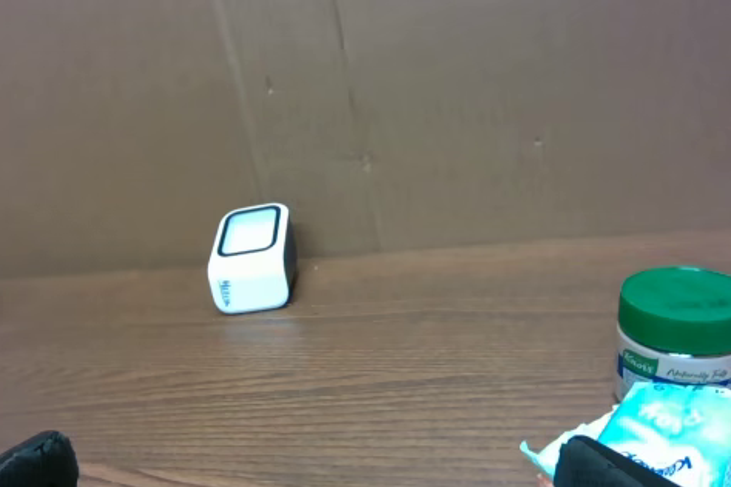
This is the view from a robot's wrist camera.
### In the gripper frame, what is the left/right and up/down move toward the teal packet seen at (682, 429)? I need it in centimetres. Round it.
right 16 centimetres, down 8 centimetres

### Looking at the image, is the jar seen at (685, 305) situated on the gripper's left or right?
right

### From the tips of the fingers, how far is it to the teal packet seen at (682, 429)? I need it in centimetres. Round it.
20 centimetres

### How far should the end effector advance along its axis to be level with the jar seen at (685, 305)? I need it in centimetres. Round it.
18 centimetres

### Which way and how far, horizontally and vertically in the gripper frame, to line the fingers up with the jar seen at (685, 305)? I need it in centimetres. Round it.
right 21 centimetres, down 6 centimetres

